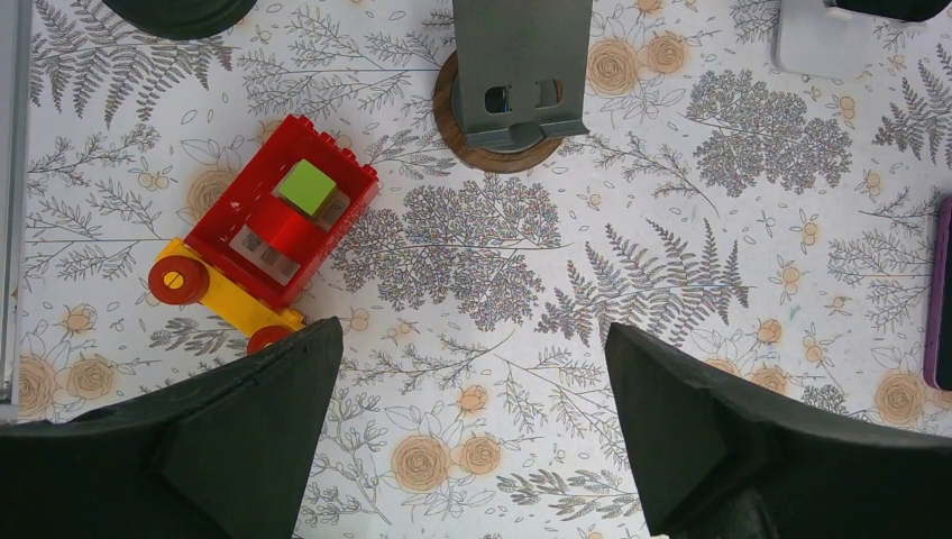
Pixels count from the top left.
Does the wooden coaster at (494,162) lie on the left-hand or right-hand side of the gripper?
Easy: right.
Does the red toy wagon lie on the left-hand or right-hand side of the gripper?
Easy: left.
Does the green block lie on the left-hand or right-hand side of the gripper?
Easy: left.
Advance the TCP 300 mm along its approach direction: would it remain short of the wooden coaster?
No
